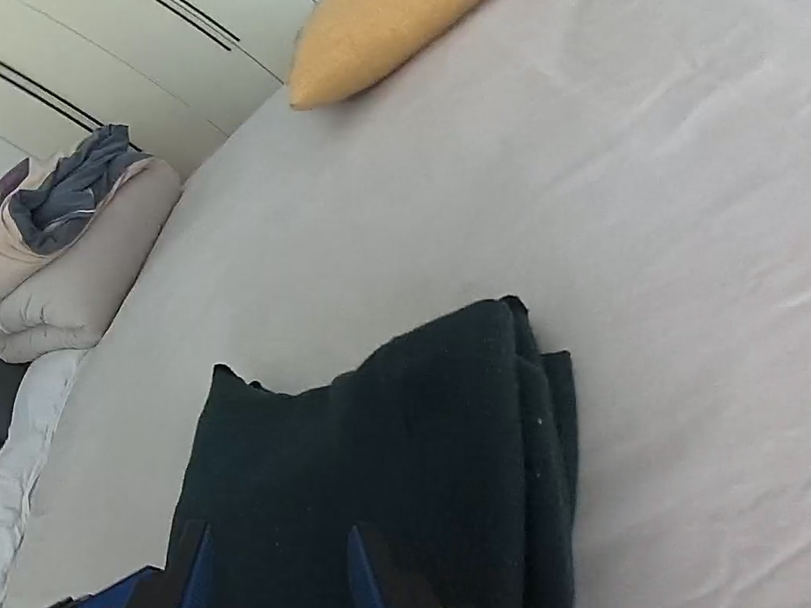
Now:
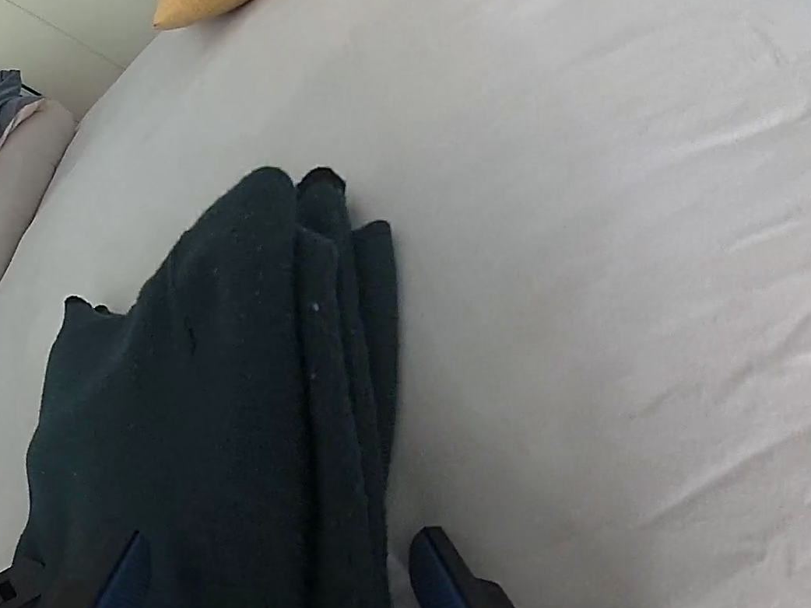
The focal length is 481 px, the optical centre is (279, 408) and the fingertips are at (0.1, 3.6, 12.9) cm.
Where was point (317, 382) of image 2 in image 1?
[540, 481]
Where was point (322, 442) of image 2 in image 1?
[540, 530]
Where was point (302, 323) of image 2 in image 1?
[527, 432]
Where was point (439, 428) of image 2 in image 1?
[608, 520]
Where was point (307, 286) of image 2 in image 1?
[531, 404]
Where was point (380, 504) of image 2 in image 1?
[573, 582]
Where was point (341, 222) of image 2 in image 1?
[534, 349]
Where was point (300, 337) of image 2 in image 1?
[526, 444]
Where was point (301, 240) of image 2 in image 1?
[520, 366]
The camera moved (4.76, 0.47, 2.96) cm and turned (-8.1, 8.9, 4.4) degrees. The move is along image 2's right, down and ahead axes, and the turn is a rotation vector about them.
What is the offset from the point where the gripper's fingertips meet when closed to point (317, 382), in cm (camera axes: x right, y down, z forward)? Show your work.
In image 1: (540, 481)
Lens distortion: too large to triangulate
Estimated depth ≈ 11.9 cm
Right of the camera = (x - centre x) · depth / focal length = (317 - 279) · 11.9 / 481 = 0.9 cm
Down from the camera = (y - centre y) · depth / focal length = (382 - 408) · 11.9 / 481 = -0.6 cm
From the fingertips = (right, down, depth) - fingertips = (0.9, -0.6, 11.9) - (0.1, 3.6, 12.9) = (0.8, -4.2, -1.0) cm
Between the fingers? no
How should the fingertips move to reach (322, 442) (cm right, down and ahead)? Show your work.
In image 1: (540, 530)
Lens distortion: too large to triangulate
Estimated depth ≈ 11.4 cm
Right of the camera = (x - centre x) · depth / focal length = (322 - 279) · 11.4 / 481 = 1.0 cm
Down from the camera = (y - centre y) · depth / focal length = (442 - 408) · 11.4 / 481 = 0.8 cm
From the fingertips = (right, down, depth) - fingertips = (1.0, 0.8, 11.4) - (0.1, 3.6, 12.9) = (0.9, -2.8, -1.5) cm
Between the fingers? no
